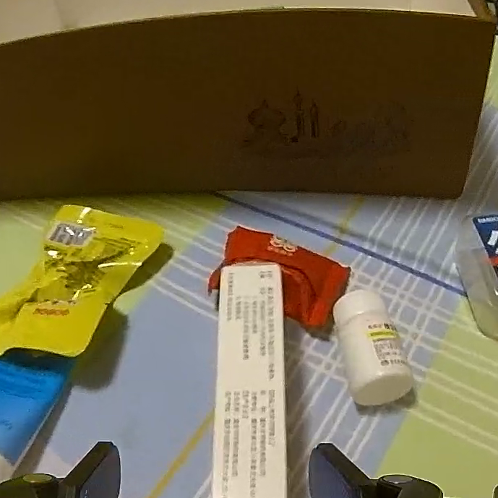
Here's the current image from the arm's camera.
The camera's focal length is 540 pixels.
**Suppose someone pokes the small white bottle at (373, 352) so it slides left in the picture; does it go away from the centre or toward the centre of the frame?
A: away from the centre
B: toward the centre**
B

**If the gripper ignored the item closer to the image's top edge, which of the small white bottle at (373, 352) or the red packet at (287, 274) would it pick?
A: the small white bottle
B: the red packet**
A

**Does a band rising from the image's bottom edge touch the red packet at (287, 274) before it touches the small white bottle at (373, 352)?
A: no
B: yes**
A

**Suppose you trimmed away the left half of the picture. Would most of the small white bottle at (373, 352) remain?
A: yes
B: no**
A

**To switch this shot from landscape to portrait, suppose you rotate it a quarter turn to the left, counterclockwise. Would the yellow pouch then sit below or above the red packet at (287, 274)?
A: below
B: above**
A

